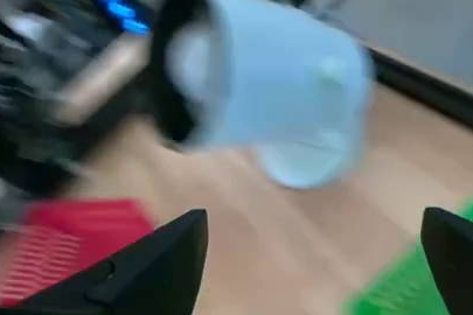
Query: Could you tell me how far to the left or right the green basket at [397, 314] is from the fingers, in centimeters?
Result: Right: 6.3cm.
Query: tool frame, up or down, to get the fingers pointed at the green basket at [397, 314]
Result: Down.
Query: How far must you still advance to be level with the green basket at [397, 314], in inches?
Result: 3.8in.
